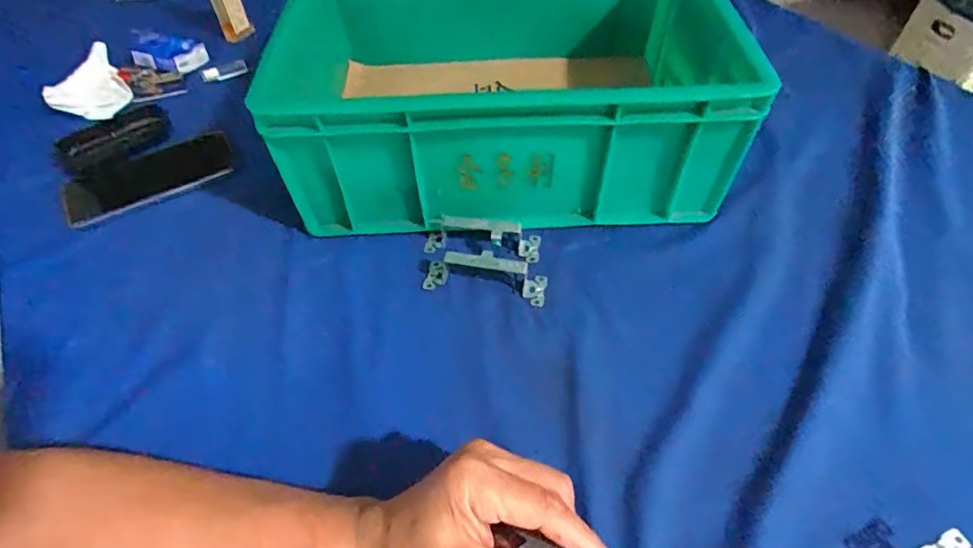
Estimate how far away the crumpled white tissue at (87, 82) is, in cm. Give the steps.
Edge pixels: (44, 101), (106, 46)
True size ≈ 9.7 cm
Size in pixels = √((106 − 44)² + (101 − 46)²) = 83 px
Focal length ≈ 520 px
Depth = focal length × true size / size in pixels = 520 × 9.7 / 83 = 60.8 cm
